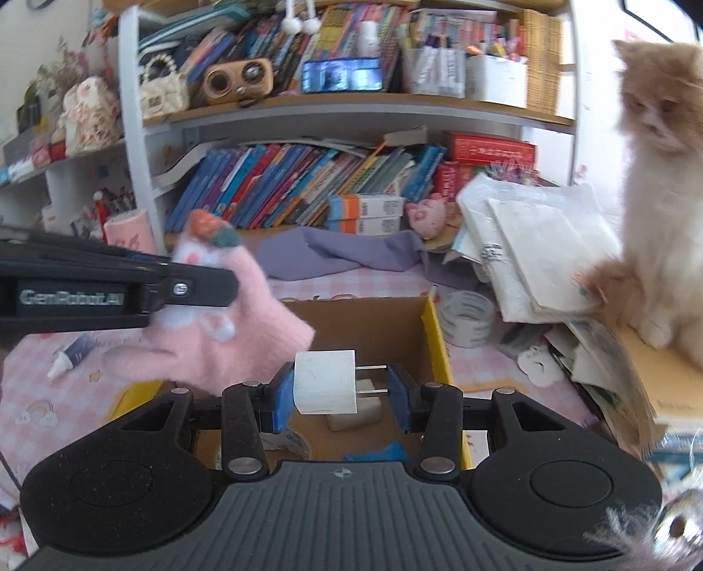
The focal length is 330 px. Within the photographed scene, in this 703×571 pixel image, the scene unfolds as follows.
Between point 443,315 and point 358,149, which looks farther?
point 358,149

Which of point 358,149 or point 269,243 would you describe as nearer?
point 269,243

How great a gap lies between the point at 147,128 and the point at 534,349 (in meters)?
0.81

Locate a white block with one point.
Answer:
(356, 415)

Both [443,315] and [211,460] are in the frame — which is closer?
[211,460]

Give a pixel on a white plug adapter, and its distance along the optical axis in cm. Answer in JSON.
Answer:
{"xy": [325, 382], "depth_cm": 12.6}

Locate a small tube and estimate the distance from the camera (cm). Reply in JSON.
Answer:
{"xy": [73, 354], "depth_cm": 36.7}

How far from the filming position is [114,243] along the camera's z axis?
462 millimetres

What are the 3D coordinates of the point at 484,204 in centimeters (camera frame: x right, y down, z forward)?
(24.6, -15.2, 50.9)

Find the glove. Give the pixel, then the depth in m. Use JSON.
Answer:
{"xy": [229, 325], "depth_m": 0.161}

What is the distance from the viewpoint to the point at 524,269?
407 mm

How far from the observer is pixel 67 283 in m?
0.08

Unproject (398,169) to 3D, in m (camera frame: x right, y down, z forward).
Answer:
(0.121, -0.259, 0.650)

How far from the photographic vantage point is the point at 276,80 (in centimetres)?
55.1

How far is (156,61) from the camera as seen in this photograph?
0.48 metres

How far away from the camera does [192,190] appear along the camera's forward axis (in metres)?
0.68

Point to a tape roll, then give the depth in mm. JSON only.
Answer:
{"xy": [286, 442], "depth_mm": 280}

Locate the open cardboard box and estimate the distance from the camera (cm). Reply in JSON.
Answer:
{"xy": [387, 321], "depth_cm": 32.3}

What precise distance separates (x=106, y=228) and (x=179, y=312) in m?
0.46

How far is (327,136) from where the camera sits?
2.431 ft

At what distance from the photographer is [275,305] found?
0.17 m

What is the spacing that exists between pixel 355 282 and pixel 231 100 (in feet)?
1.38

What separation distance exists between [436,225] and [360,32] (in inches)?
16.32
